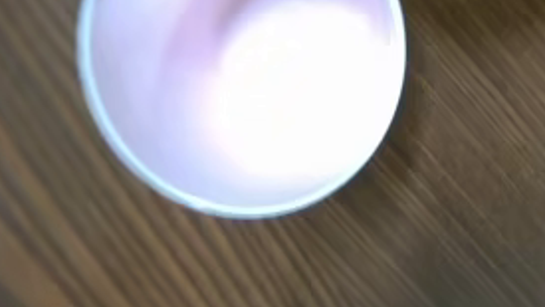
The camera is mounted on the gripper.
Measure how far the pink cup located at [242, 48] and point [272, 232] are from each other. Answer in inches. Leave out the unit.
Answer: 2.8
whether point [286, 183] is farther from the viewer than point [456, 121]
Answer: No.
How far is the pink cup located at [242, 48] from where the picture was taken? Answer in inches. Leave out the unit.
Answer: 9.1
